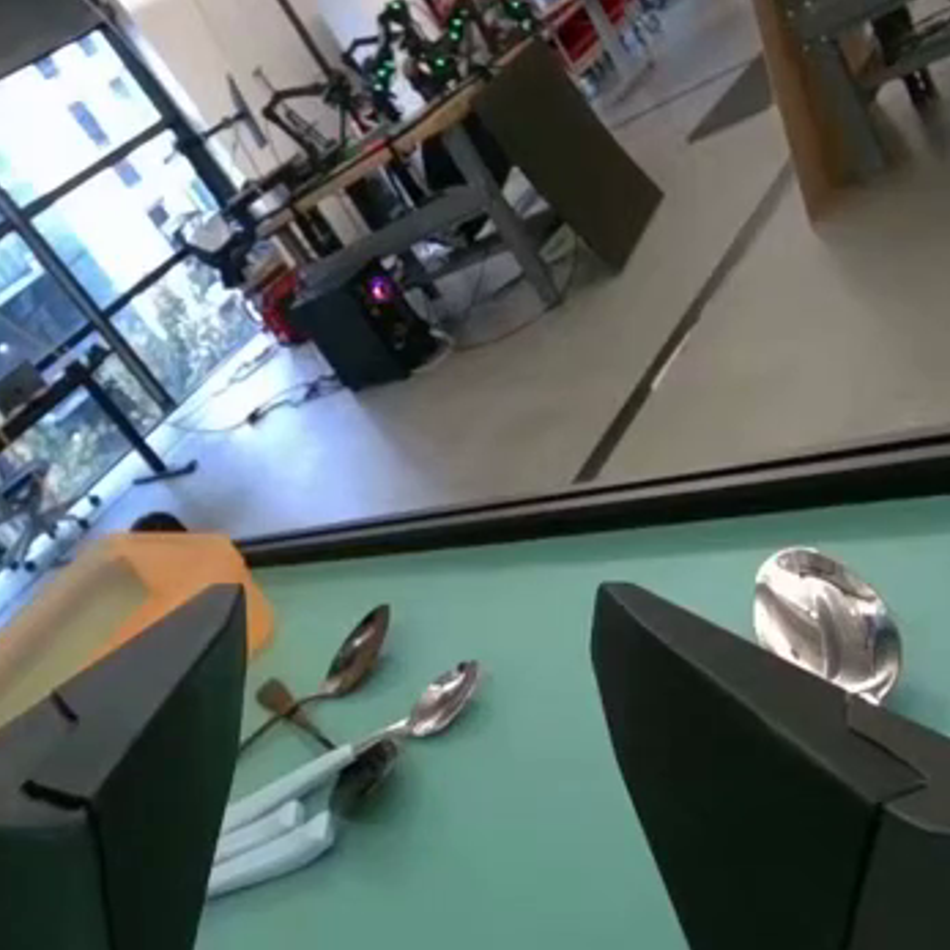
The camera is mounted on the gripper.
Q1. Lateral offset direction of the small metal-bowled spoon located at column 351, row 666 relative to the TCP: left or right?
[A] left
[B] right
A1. A

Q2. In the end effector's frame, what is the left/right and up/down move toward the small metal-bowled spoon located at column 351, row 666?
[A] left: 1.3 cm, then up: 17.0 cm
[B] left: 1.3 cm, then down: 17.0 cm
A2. B

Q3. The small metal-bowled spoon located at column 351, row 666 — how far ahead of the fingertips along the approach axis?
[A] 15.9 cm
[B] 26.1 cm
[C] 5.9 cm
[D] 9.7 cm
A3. B

